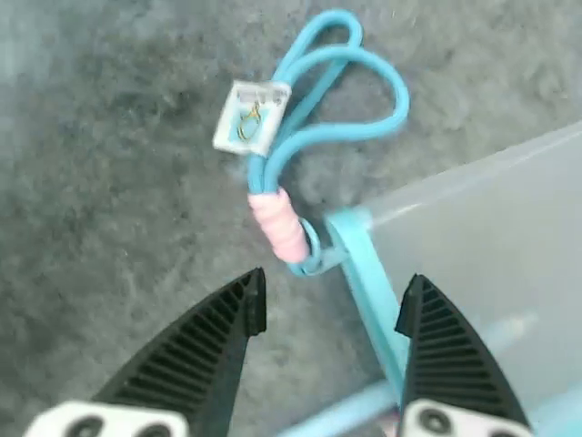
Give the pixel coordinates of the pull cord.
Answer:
(269,170)

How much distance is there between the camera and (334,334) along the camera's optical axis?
184mm

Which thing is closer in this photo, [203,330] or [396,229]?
[203,330]

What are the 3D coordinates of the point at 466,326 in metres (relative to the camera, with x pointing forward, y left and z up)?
(0.106, -0.043, -0.028)

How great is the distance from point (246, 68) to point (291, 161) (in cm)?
4.4

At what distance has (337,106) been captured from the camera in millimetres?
182

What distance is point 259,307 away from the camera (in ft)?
0.406

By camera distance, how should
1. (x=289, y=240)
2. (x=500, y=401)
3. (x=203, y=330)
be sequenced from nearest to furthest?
(x=500, y=401), (x=203, y=330), (x=289, y=240)

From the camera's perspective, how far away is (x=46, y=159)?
174 millimetres

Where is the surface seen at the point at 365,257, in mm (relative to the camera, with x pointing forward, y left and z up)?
(158, -25, -15)

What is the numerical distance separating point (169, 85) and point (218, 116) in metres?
0.024

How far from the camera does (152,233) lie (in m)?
0.177

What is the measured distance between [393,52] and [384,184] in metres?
0.059

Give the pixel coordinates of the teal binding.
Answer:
[365,274]

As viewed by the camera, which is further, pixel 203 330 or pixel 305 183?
pixel 305 183

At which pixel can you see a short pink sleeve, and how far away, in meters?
(281, 227), 0.161 meters

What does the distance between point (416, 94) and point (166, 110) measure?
0.361ft

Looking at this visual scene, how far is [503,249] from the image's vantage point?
0.619ft

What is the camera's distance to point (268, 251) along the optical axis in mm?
181

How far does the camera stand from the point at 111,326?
6.97 inches

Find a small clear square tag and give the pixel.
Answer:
(252, 116)
